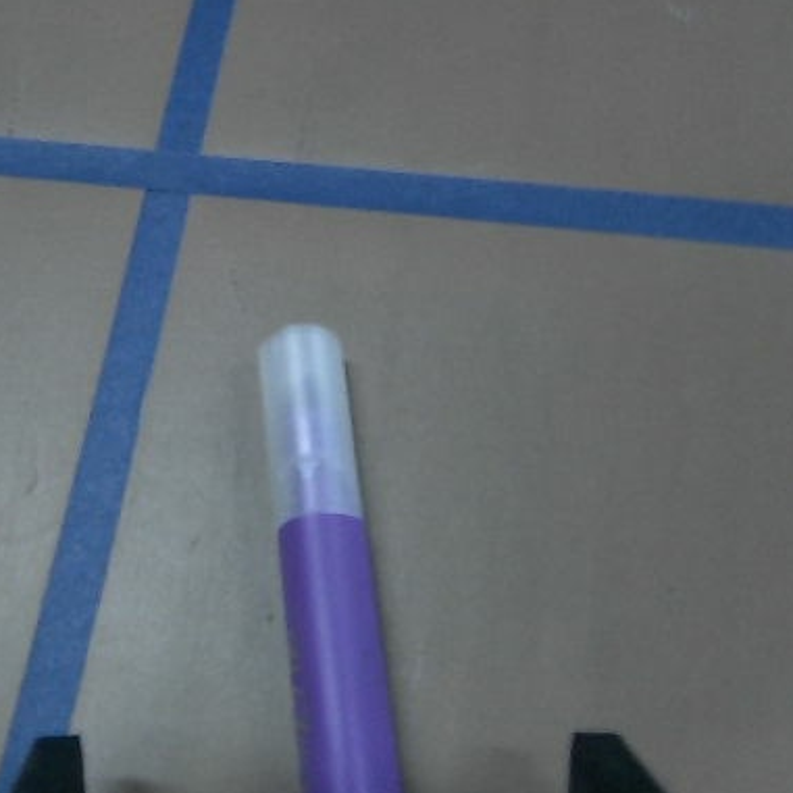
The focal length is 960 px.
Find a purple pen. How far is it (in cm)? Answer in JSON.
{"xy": [340, 667], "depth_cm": 15.4}
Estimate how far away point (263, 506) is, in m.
0.175
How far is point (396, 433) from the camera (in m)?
0.178
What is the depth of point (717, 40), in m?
0.204
